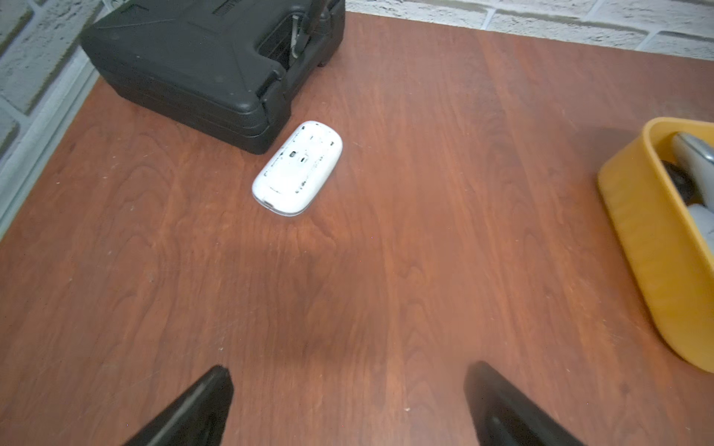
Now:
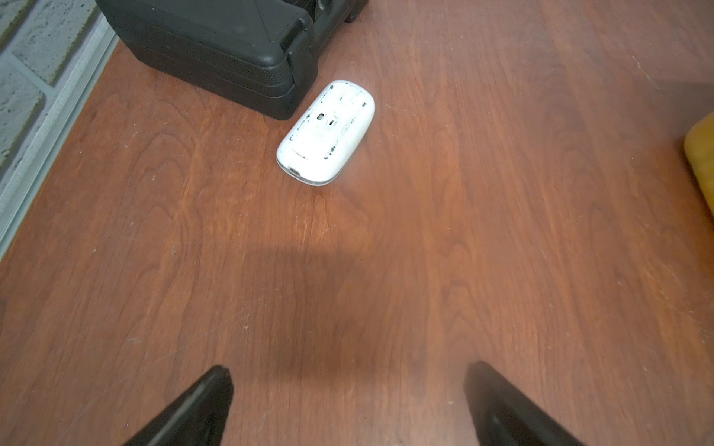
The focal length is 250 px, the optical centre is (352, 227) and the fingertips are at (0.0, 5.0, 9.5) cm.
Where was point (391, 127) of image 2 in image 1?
[357, 162]
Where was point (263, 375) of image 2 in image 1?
[237, 394]
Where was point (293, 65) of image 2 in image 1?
[267, 109]
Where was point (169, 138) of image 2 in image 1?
[148, 170]
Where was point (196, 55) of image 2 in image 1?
[177, 97]
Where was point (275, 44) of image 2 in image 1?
[251, 93]
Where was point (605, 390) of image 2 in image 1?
[536, 390]
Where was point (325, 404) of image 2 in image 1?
[294, 417]
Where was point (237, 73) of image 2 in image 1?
[216, 115]
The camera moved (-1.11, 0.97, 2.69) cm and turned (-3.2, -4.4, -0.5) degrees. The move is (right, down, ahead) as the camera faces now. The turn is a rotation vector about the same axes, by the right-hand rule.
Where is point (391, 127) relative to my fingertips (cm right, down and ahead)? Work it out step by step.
In image 1: (357, 162)
Lens distortion: small, but non-square pixels can throw off triangulation
Estimated depth ≈ 25.5 cm
Right of the camera ≈ 4.0 cm
Down from the camera ≈ -9.6 cm
From the fingertips = (right, down, depth) − fingertips = (4.0, -9.6, 25.5) − (0.0, 5.0, 9.5) = (4.0, -14.6, 16.0) cm
Between the fingers? no
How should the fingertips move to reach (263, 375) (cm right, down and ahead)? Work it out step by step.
In image 1: (237, 394)
Lens distortion: small
With the camera's turn undone = (237, 394) rotated by (3.2, 4.4, 0.5) degrees = (262, 369)
Parallax in y = 369 − 375 = -6 px, too small to triangulate
Estimated depth ≈ 17.7 cm
Right of the camera ≈ -6.3 cm
Down from the camera ≈ 9.8 cm
From the fingertips = (right, down, depth) − fingertips = (-6.3, 9.8, 17.7) − (0.0, 5.0, 9.5) = (-6.3, 4.8, 8.2) cm
Between the fingers? no
